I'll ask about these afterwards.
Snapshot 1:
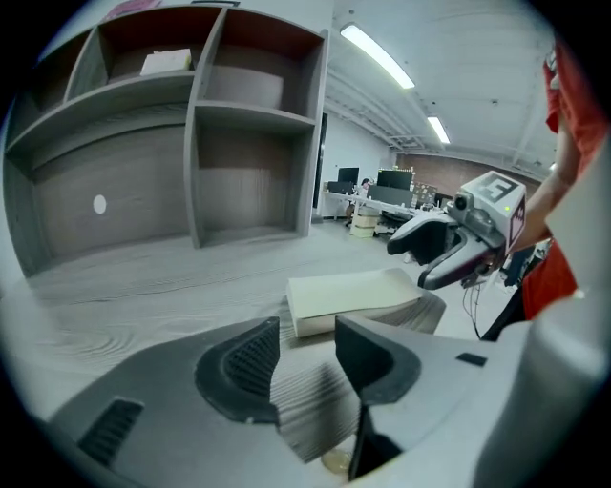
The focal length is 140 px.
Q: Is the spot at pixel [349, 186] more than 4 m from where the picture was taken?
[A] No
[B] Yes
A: A
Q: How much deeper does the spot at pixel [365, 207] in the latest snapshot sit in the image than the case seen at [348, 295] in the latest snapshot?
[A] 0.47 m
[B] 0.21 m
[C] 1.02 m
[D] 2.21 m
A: D
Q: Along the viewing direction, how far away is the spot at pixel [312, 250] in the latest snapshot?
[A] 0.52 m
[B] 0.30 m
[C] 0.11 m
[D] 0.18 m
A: B
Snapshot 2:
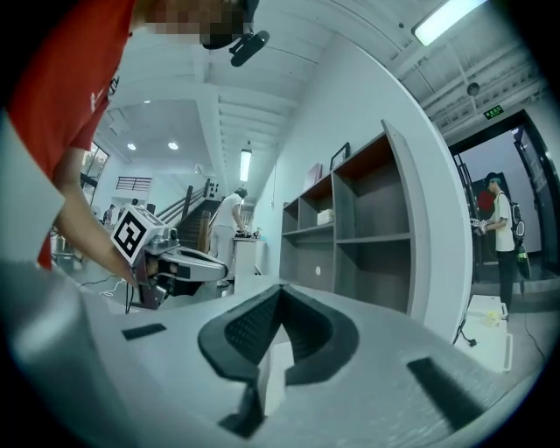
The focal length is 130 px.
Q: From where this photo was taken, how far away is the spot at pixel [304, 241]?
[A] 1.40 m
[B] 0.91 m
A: B
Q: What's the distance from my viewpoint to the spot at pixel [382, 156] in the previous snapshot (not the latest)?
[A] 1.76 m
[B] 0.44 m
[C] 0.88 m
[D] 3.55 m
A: D
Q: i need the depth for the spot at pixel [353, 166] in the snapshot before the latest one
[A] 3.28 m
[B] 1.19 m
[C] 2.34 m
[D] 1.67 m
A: A
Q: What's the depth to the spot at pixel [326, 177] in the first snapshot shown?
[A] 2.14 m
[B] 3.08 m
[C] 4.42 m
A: B
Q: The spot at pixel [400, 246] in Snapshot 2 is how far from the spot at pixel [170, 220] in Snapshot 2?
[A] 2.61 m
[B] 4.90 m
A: B
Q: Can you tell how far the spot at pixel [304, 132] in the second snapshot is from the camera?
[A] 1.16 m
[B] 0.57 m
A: A
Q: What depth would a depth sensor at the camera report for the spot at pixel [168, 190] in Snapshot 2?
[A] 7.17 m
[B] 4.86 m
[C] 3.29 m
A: C
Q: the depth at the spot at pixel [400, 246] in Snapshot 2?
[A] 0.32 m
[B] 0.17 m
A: A
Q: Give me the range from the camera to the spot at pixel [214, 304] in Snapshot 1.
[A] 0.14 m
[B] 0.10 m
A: A
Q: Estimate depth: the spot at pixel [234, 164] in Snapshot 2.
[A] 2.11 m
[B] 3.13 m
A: B
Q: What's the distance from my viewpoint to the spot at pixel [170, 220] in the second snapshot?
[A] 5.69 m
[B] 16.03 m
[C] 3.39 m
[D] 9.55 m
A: C
